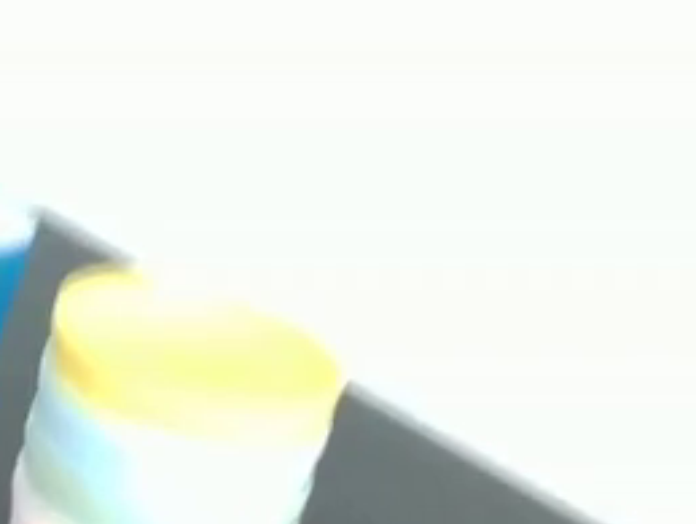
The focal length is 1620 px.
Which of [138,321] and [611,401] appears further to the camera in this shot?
[611,401]

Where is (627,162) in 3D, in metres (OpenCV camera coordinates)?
(0.105, -0.037, 0.631)

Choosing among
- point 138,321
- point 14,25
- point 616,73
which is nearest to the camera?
point 138,321

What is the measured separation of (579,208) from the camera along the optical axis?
0.64m

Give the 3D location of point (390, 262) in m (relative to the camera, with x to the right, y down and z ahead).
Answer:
(0.018, 0.000, 0.685)

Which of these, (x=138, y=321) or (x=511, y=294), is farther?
(x=511, y=294)

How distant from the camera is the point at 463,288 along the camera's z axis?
671 millimetres

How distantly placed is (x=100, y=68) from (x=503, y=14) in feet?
0.65

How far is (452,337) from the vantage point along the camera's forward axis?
2.218 feet

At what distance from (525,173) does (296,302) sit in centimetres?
12.2

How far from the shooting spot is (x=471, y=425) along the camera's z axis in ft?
2.23

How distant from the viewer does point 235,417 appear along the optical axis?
1.165 feet

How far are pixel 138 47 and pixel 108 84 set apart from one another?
0.03 m

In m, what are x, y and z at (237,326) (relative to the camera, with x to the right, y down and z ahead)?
(-0.027, 0.016, 0.392)

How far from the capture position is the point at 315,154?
2.283ft

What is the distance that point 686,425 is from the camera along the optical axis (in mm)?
639

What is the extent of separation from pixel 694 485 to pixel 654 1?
0.18m

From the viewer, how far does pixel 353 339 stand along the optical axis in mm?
703

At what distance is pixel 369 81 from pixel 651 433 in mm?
181

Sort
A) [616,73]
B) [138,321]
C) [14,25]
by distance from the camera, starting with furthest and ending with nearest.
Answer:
1. [14,25]
2. [616,73]
3. [138,321]

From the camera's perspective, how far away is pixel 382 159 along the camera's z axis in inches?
26.78

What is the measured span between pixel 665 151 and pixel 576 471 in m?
0.13
